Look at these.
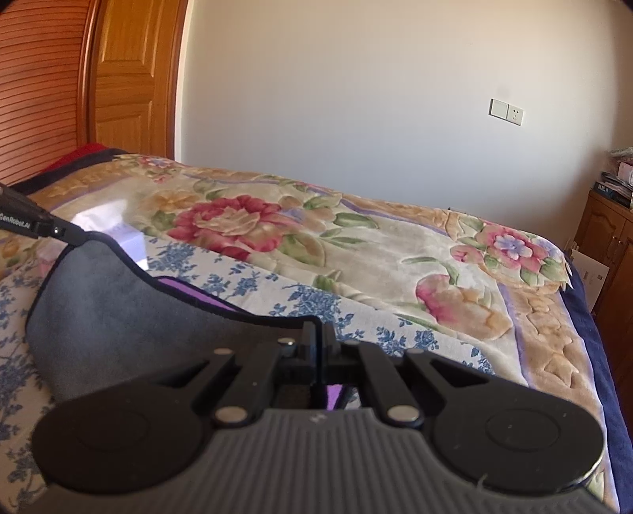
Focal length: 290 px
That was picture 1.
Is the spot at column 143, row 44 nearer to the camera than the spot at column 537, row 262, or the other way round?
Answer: the spot at column 537, row 262
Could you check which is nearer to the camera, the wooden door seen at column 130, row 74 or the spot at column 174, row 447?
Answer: the spot at column 174, row 447
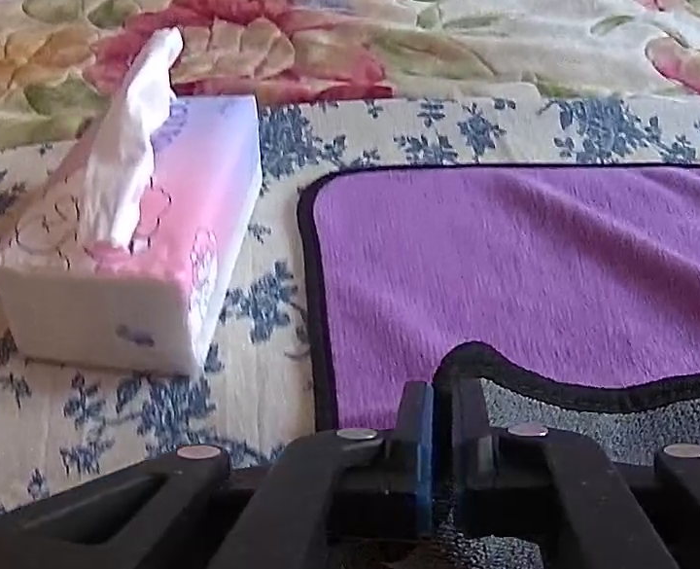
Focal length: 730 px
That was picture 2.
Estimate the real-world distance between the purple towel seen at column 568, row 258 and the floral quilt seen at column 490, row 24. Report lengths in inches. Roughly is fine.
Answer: 15 in
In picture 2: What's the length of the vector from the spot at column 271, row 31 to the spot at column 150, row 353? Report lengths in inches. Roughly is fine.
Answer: 17 in
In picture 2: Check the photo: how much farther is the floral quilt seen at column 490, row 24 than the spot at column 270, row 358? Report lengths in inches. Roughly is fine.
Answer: 14 in
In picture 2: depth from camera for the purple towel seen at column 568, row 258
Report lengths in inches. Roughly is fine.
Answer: 14 in
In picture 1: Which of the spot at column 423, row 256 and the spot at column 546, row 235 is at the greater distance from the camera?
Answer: the spot at column 546, row 235
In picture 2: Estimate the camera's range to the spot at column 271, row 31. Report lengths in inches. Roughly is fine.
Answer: 25 in
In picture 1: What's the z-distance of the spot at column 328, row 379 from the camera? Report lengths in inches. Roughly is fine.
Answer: 4 in
